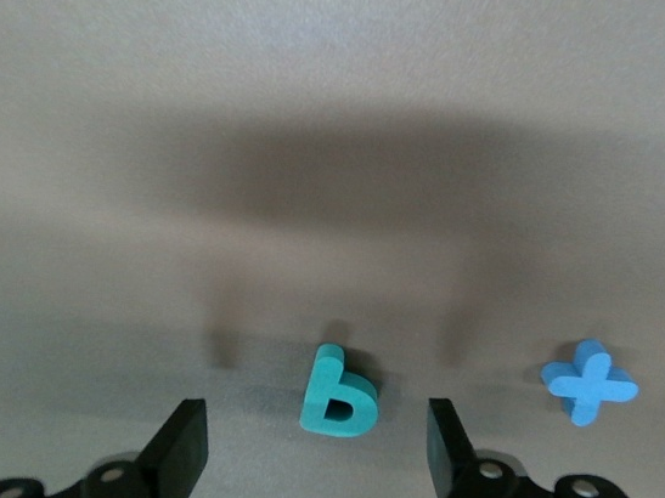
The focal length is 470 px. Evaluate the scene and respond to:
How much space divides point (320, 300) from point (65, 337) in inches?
3.34

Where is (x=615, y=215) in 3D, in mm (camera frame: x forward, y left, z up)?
(136, -84, 10)

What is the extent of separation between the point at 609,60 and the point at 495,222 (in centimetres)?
5.2

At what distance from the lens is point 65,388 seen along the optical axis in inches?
6.47

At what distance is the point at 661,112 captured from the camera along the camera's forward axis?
0.408ft

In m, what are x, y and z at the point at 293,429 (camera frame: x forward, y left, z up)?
(0.170, 0.014, -0.064)

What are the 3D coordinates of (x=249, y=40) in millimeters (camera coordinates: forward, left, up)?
(120, 21, 54)

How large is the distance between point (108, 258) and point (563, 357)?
0.15 metres

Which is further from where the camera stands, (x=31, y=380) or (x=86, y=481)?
(x=31, y=380)

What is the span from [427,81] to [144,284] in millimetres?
103

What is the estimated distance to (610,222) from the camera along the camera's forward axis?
13.7 cm

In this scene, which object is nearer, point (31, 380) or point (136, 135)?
point (136, 135)

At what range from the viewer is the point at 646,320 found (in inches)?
5.89

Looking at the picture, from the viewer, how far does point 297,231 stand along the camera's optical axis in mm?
140

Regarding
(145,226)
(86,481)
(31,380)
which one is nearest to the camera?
(86,481)

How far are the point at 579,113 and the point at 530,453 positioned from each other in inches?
4.81

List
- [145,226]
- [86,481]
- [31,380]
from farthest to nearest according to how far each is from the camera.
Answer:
[31,380]
[145,226]
[86,481]

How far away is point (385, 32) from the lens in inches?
4.67

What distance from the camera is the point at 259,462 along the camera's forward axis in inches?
6.93

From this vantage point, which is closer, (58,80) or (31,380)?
(58,80)

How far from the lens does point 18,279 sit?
149mm

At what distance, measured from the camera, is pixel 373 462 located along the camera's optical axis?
0.575ft

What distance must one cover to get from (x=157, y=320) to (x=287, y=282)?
0.04 metres
